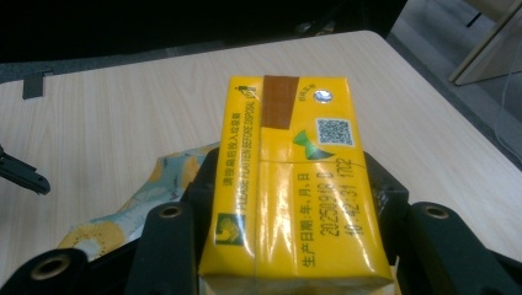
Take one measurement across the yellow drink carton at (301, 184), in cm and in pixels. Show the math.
Physical span ≈ 4.1 cm
Endpoints: (216, 184), (368, 184)
Span in the image = 368 − 216 = 152 px
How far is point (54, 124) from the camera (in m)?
0.308
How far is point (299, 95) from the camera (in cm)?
8.6
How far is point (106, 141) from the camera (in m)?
0.301
